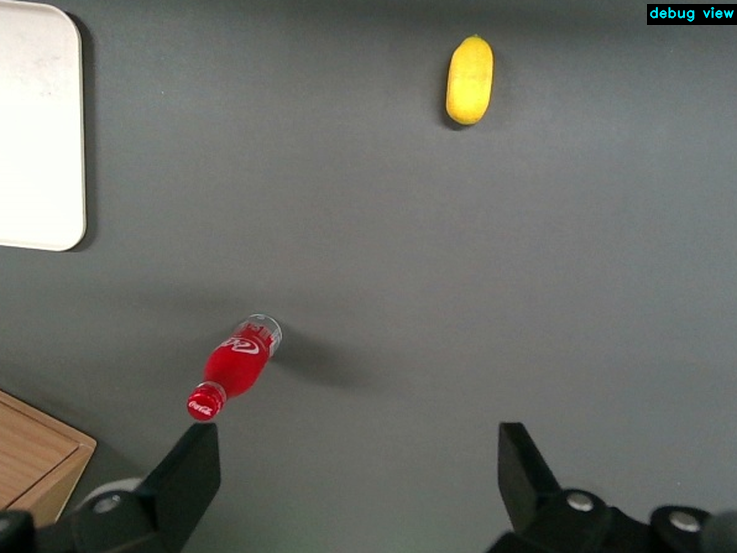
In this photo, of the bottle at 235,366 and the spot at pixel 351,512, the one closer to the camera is the bottle at 235,366.
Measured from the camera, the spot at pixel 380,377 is 604 mm away.
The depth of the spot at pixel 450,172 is 547 mm.
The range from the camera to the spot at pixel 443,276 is 573 mm.
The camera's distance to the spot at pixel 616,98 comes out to 525 mm.
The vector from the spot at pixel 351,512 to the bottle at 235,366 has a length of 315 mm.
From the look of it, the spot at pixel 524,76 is 522 mm from the camera.
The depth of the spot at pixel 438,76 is 524 mm.
